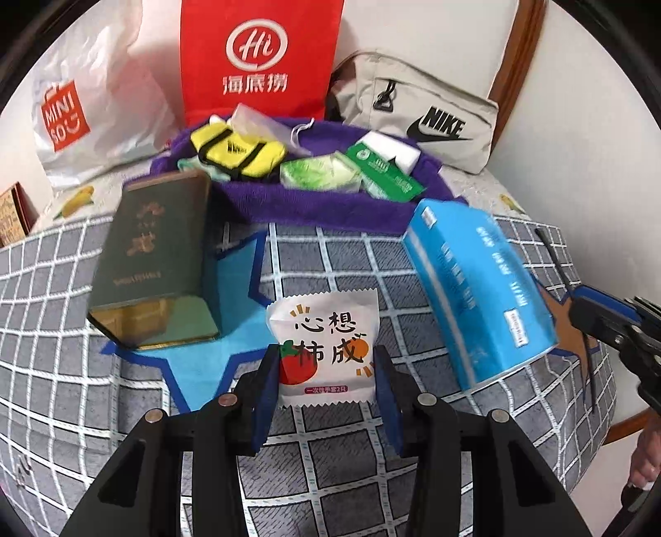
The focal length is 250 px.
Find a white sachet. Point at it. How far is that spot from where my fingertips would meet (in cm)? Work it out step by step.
Where the fingertips would meet: pixel (325, 353), depth ≈ 13.1 cm
White sachet: pixel (326, 338), depth ≈ 11.6 cm
Forward = object depth − fingertip depth = 11.6 − 13.1 = -1.5 cm
Right of the fingertips ≈ 0.0 cm
Down from the fingertips ≈ -1.1 cm
Distance = √(forward² + right² + down²) = √((-1.5)² + 0.0² + (-1.1)²) = 1.9 cm
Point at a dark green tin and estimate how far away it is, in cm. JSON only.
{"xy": [152, 256], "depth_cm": 11.7}
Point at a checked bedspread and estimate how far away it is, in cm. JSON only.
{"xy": [330, 264], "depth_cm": 21.3}
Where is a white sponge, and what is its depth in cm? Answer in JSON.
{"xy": [393, 147], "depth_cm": 29.6}
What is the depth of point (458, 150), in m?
0.371
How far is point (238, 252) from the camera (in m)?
0.203
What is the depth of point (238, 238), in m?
0.211
